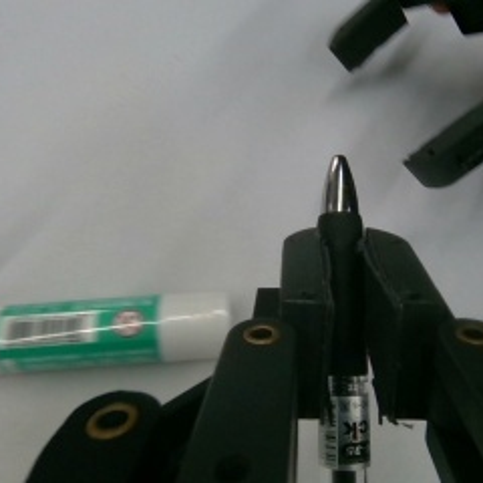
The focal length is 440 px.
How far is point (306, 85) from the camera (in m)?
0.257
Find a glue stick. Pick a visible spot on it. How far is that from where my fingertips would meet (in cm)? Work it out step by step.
Where the fingertips would meet: at (338, 266), depth ~ 11.2 cm
Glue stick: at (71, 335), depth ~ 15.1 cm
Ahead = object depth - fingertip depth = 15.1 - 11.2 = 3.9 cm
Right of the fingertips ~ -8.9 cm
Down from the fingertips ~ 2.6 cm
Total distance = sqrt(ahead**2 + right**2 + down**2) = sqrt(3.9**2 + (-8.9)**2 + 2.6**2) = 10.1 cm
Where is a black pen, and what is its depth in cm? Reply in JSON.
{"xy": [343, 423], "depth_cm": 9.0}
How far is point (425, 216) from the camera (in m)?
0.218
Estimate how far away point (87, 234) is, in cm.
19.8
